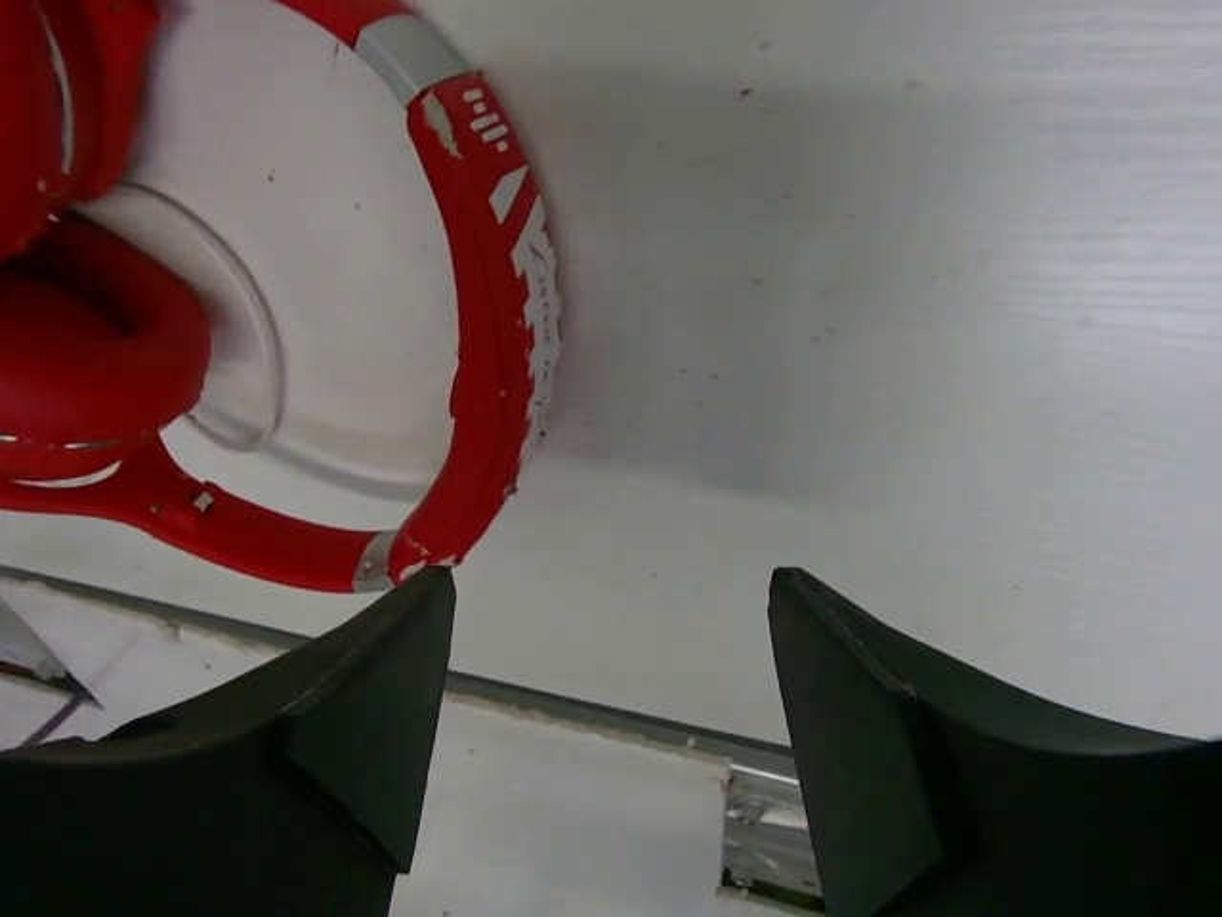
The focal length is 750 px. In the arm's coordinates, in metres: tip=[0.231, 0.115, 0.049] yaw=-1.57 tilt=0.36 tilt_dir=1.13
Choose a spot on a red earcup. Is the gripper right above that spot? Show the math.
Red earcup: at (104, 333)
Going straight down, the gripper lands at: (693, 392)
Error right in the image ≈ -0.149 m
Error up in the image ≈ 0.013 m
Image right, in the arm's axes = (cos(yaw), sin(yaw)) = (cos(-1.57), sin(-1.57)) = (0.001, -1.000)
Image up, in the arm's axes = (-sin(yaw), cos(yaw)) = (1.000, 0.001)
Move = error right × image right + error up × image up = -0.149 × (0.001, -1.000) + 0.013 × (1.000, 0.001) = (0.013, 0.149) m
New position = tip + move = (0.231, 0.115) + (0.013, 0.149) = (0.244, 0.264) m
Length of the move = √(0.013² + 0.149²) = 0.150 m
Lined up (within 0.02 m)? 0.150 ≥ 0.02, so no
